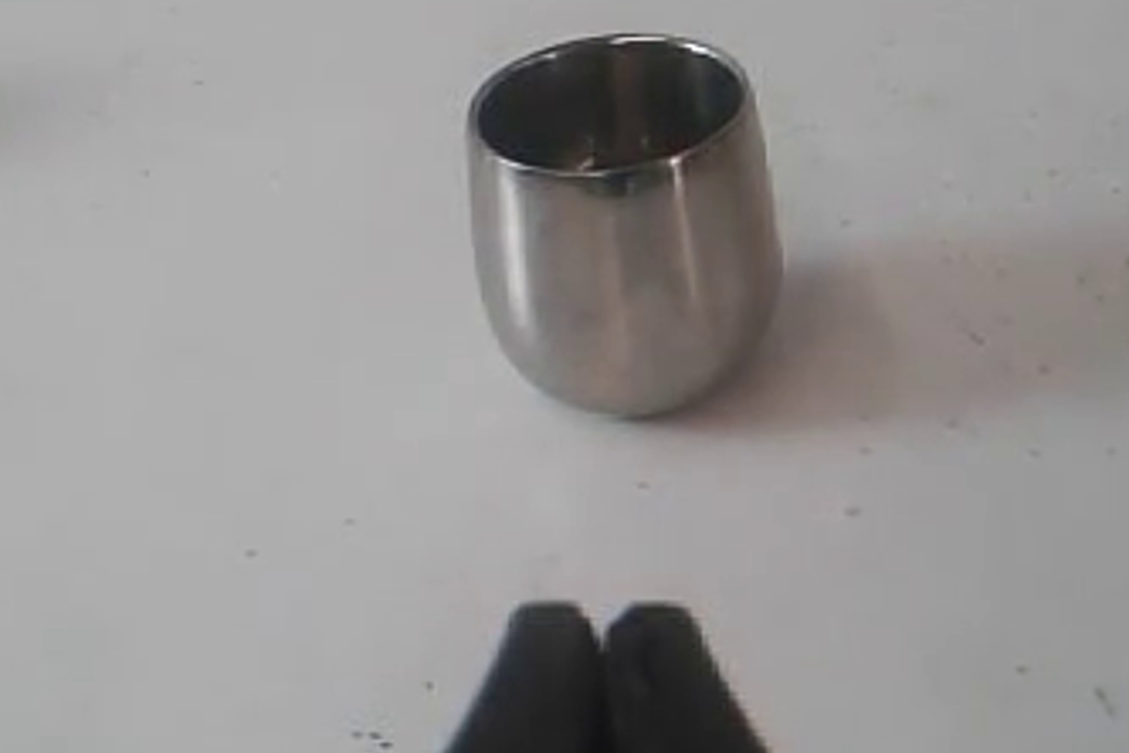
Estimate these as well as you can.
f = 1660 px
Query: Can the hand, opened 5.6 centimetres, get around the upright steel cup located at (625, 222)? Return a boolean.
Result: false
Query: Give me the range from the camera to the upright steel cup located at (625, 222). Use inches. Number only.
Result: 14.2
